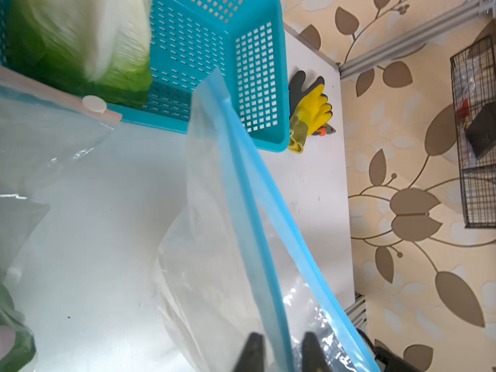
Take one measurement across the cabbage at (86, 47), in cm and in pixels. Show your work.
Physical size ≈ 12.6 cm
Opposite edges: (7, 46), (149, 48)
Apparent size = sqrt((149 - 7)^2 + (48 - 46)^2) = 142 px
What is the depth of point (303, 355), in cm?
8.3
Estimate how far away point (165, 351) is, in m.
0.34
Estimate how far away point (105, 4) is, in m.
0.18
